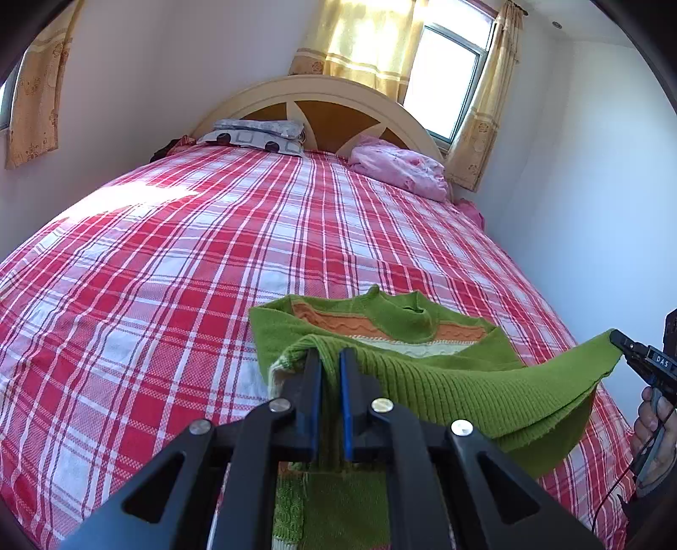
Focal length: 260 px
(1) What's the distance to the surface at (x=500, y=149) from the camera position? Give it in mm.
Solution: ~1513mm
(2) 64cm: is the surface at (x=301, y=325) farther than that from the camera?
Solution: no
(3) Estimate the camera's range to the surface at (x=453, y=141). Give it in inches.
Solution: ~58in
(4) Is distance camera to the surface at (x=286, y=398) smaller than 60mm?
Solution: no
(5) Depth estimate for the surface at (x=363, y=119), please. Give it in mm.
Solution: ~1385mm
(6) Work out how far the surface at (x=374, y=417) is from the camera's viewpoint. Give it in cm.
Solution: ~7cm
